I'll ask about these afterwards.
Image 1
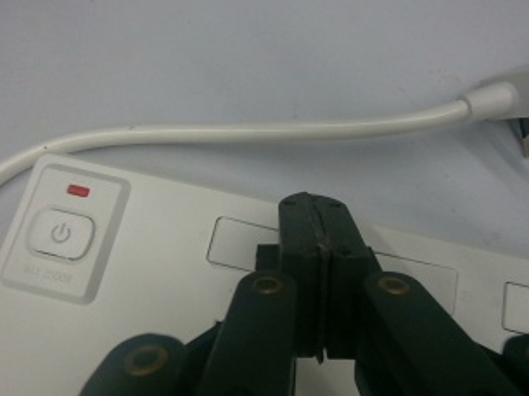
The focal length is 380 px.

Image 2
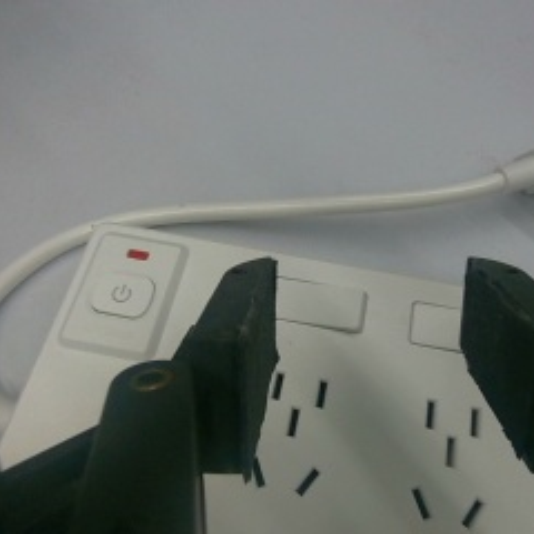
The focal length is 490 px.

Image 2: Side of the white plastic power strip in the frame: right.
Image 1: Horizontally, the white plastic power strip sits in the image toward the left.
